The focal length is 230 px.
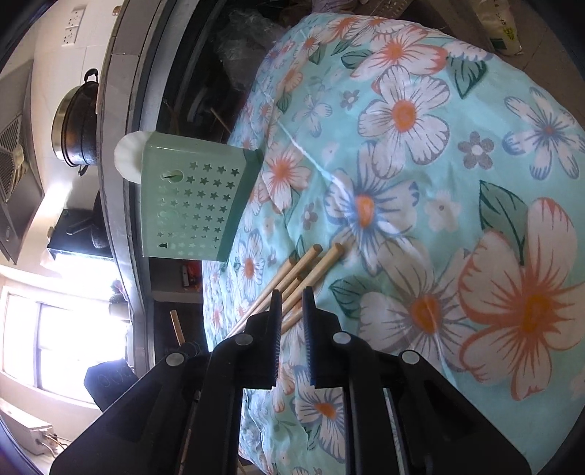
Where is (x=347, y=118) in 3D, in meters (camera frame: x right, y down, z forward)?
(0.039, -0.084, 0.134)

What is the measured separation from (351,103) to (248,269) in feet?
0.60

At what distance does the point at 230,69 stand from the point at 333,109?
18.25 inches

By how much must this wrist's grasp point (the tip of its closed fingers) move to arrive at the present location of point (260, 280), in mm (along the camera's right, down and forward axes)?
(-28, 0, 77)

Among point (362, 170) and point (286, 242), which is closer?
point (362, 170)

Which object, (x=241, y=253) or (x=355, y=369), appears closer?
(x=355, y=369)

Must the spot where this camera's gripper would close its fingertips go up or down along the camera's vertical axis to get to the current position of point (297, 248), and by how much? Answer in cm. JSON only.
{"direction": "up", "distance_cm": 3.1}

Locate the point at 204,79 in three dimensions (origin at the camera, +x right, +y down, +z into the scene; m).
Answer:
(-0.300, -0.567, 0.593)

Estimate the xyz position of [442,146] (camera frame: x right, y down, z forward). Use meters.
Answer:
(0.071, -0.044, 0.080)

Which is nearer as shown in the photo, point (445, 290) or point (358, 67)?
point (445, 290)

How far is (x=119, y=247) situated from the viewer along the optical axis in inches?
20.67

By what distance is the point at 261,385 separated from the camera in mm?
69

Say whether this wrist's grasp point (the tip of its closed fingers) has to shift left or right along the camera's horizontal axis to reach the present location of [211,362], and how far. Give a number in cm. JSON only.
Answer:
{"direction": "left", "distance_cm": 2.8}

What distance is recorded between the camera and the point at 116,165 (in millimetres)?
189

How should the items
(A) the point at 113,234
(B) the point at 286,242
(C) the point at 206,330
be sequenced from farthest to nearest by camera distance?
(A) the point at 113,234, (C) the point at 206,330, (B) the point at 286,242

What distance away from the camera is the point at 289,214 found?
0.18 meters

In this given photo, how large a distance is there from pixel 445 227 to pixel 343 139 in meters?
0.09

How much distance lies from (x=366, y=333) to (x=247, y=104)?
1.355 feet

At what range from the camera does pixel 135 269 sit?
63.0 cm

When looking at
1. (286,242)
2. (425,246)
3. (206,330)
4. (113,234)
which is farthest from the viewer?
(113,234)

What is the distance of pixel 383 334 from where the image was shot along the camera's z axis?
0.317 ft

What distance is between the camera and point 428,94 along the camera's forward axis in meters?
0.08

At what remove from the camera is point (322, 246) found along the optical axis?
0.14m

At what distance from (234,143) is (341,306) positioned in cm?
34.8

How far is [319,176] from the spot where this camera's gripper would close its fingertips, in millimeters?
89

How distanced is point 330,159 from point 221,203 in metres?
0.17

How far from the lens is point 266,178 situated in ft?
0.69
